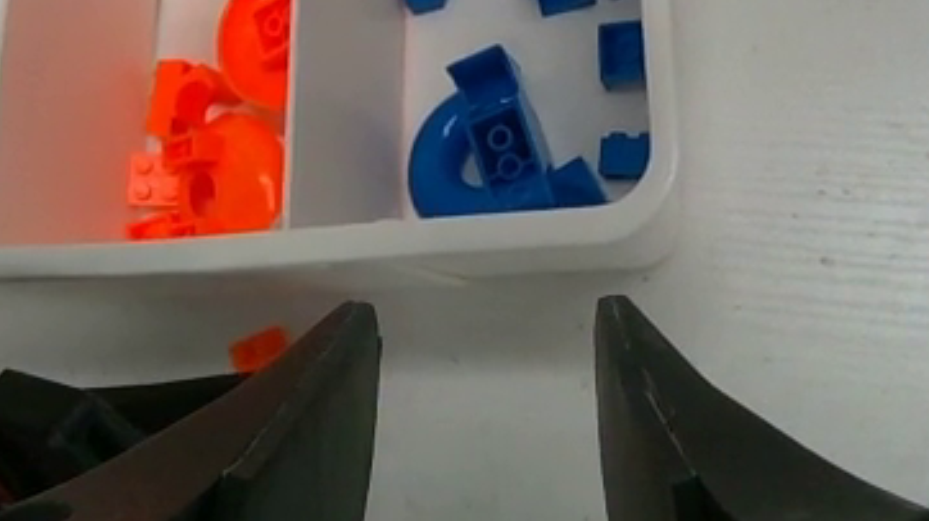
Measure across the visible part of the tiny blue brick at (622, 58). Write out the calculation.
Actual size ≈ 1.8 cm
Edges: (622, 21), (622, 88)
Apparent size = 88 − 21 = 67 px
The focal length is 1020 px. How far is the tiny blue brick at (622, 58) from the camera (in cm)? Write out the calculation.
Depth = focal length × actual size / apparent size = 1020 × 1.8 / 67 = 27.4 cm
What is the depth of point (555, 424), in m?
0.263
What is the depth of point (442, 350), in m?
0.277
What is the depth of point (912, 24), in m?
0.258
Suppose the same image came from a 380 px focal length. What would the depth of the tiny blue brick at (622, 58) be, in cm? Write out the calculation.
Depth = focal length × actual size / apparent size = 380 × 1.8 / 67 = 10.2 cm
